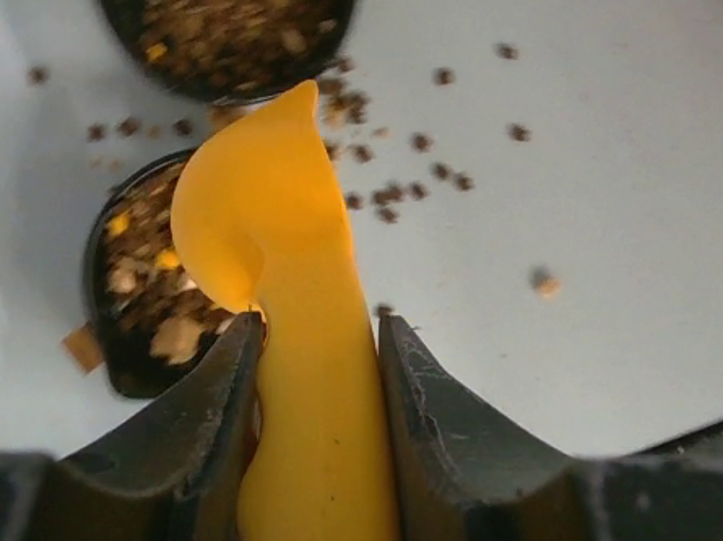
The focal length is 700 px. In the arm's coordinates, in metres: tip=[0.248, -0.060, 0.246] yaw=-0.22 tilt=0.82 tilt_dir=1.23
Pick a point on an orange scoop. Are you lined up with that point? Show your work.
Orange scoop: at (270, 200)
Spot straight below the gripper: (326, 324)
Gap right in the image ~ -0.011 m
Gap up in the image ~ 0.026 m
Image right, in the arm's axes = (cos(yaw), sin(yaw)) = (cos(-0.22), sin(-0.22)) = (0.976, -0.218)
Image up, in the arm's axes = (-sin(yaw), cos(yaw)) = (0.218, 0.976)
Move = gap right * image right + gap up * image up = -0.011 * (0.976, -0.218) + 0.026 * (0.218, 0.976) = (-0.005, 0.028) m
Target = tip + move = (0.248, -0.060) + (-0.005, 0.028) = (0.243, -0.032) m
Distance to move = sqrt((-0.005)**2 + 0.028**2) = 0.028 m
Lined up (within 0.02 m)? 0.028 >= 0.02, so no
